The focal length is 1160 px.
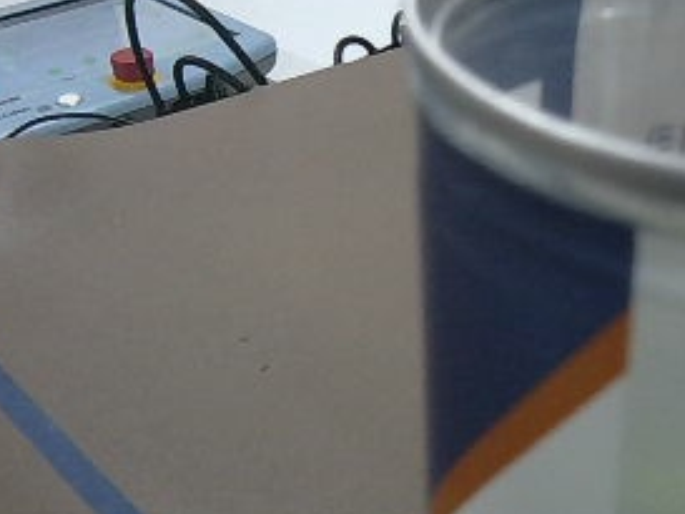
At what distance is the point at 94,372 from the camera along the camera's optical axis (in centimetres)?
42.6

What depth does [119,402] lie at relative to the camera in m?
0.410

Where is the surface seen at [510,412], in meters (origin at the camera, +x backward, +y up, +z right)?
(-0.141, -0.019, 0.021)

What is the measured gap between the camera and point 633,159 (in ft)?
0.401

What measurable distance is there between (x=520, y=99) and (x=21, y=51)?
30.56 inches

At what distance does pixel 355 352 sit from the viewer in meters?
0.428

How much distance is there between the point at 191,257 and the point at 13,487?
140 millimetres

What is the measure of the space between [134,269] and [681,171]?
383 millimetres

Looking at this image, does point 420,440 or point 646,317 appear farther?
point 420,440

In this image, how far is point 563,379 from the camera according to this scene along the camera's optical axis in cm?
13.4

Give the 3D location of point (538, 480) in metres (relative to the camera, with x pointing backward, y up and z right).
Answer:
(-0.142, -0.028, 0.024)

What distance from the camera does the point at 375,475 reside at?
370 mm

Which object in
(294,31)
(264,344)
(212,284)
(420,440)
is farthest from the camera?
(294,31)

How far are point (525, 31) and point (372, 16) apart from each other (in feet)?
2.852

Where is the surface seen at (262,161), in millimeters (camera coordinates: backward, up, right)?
(-562, 45, -37)

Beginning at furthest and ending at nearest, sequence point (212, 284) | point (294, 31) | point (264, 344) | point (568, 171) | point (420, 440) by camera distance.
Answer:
point (294, 31)
point (212, 284)
point (264, 344)
point (420, 440)
point (568, 171)

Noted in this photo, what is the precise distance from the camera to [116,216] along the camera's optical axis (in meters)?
0.522

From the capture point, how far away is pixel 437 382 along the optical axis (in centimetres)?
15.5

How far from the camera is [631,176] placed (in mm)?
122

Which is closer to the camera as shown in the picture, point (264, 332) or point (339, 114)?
point (264, 332)

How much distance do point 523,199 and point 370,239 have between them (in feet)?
1.205

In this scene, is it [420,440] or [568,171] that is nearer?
[568,171]

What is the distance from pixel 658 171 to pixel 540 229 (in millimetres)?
15
